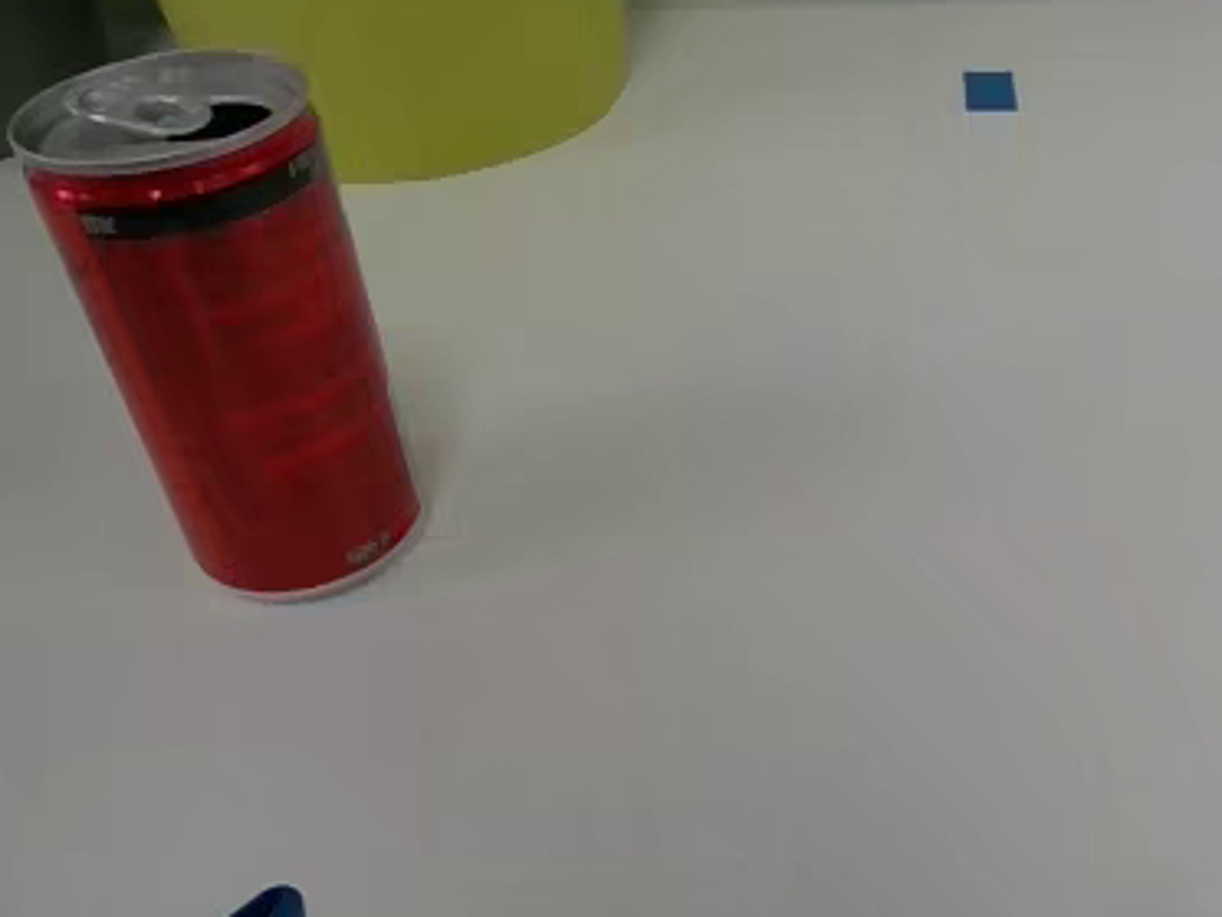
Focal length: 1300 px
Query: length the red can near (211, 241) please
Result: about 11.0 centimeters
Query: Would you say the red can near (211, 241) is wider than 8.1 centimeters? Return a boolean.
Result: false
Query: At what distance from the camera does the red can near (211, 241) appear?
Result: about 22.5 centimeters
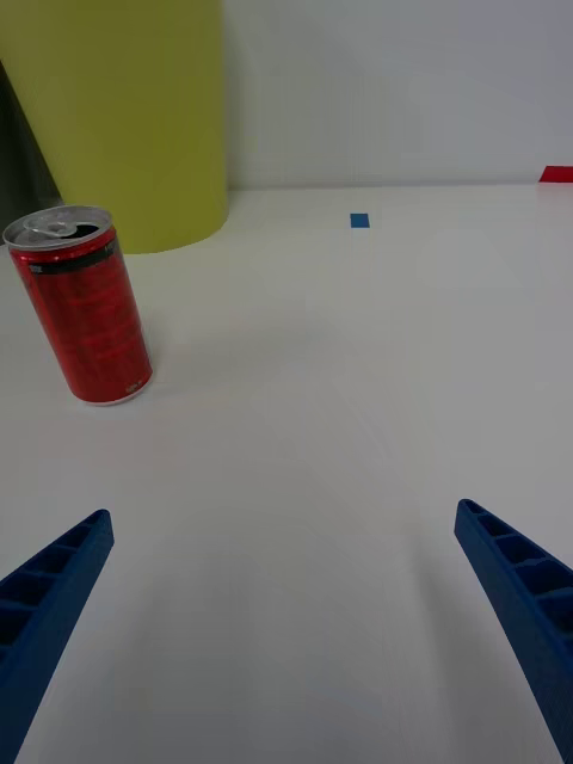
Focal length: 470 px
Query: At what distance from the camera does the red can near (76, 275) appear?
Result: about 22.5 centimeters
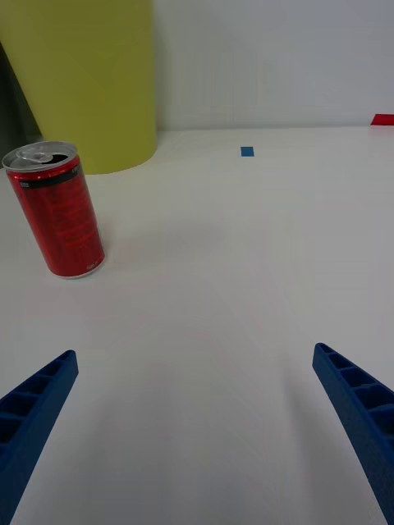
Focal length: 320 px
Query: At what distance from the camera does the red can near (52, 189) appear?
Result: about 22.5 centimeters
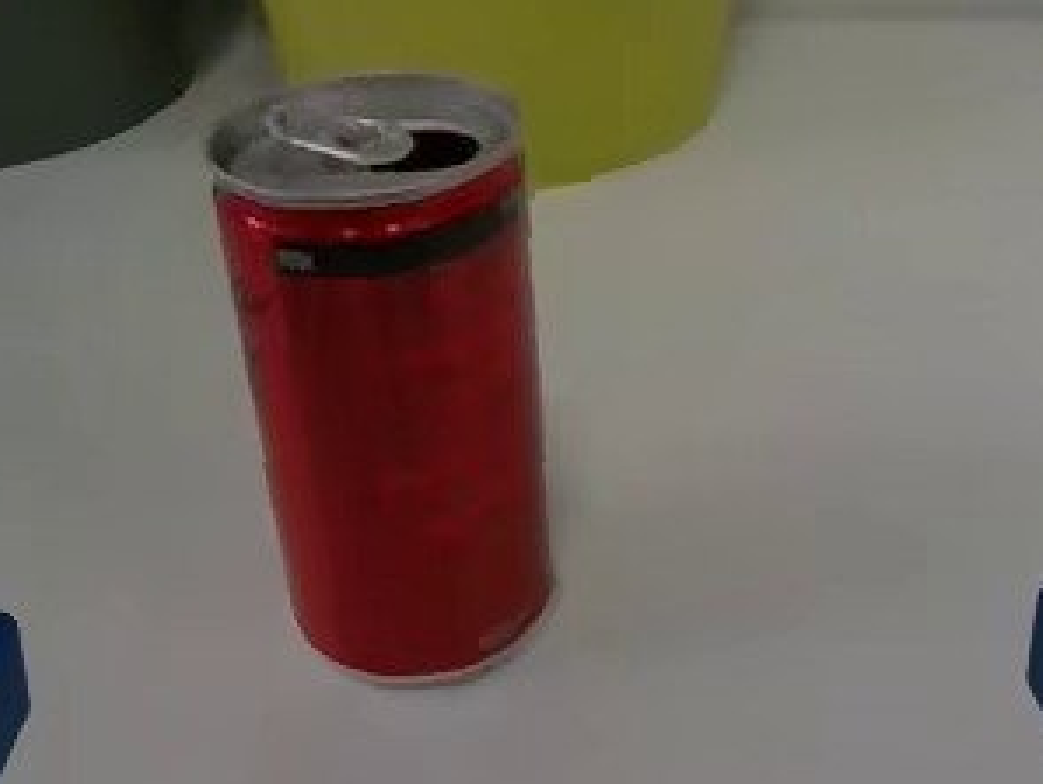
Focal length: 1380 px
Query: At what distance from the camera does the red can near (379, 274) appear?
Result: about 21.1 centimeters
